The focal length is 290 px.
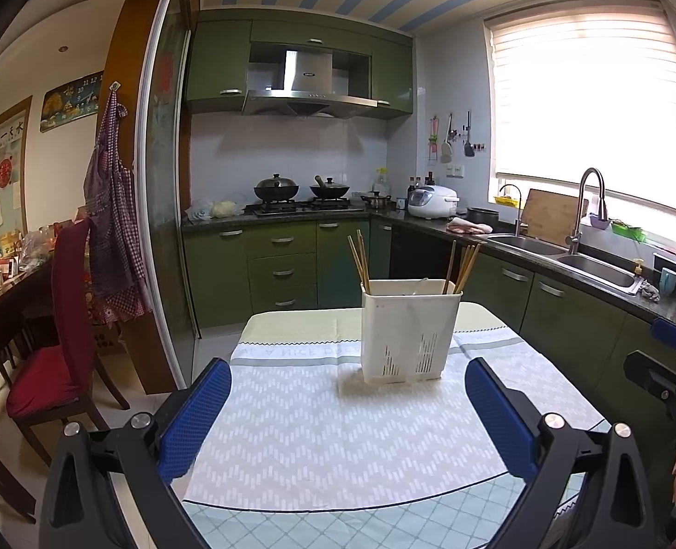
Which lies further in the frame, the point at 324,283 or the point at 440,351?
the point at 324,283

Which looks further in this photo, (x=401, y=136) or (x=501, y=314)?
(x=401, y=136)

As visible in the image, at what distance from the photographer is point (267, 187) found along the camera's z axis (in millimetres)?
1842

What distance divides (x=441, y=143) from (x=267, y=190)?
1353 mm

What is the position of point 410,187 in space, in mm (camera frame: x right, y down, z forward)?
(570, -689, 2134)

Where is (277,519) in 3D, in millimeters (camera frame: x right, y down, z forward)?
(-66, 253, 209)

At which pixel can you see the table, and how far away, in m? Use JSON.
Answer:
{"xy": [304, 442], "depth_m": 0.320}

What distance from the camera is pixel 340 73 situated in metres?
2.099

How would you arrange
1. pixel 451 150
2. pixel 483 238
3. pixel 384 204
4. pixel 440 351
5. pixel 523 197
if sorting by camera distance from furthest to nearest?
pixel 384 204 → pixel 451 150 → pixel 523 197 → pixel 483 238 → pixel 440 351

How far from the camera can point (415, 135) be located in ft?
6.845

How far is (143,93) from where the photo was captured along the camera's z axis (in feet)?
2.219

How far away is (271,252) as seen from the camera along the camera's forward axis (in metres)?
1.817

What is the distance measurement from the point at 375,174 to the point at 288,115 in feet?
3.156

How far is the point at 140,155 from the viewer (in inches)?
29.82

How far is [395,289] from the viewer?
1.414 feet

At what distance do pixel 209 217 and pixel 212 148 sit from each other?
63.1cm

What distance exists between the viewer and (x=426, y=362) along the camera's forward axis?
1.376 feet

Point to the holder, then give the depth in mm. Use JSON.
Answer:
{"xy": [410, 335], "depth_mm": 398}

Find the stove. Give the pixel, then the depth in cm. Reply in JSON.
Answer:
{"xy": [299, 204], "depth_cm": 213.8}

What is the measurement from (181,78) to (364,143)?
167.0 cm
